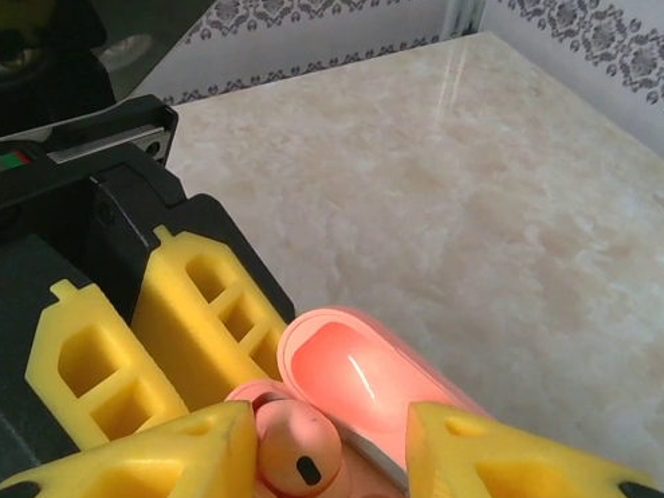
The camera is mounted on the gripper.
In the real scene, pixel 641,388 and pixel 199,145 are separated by 461mm, point to point.
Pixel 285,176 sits 534mm from the camera.
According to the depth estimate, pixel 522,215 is 516mm from the camera.
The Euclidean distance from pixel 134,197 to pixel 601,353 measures 412mm.
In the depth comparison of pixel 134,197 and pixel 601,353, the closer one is pixel 134,197.
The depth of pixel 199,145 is 558mm.
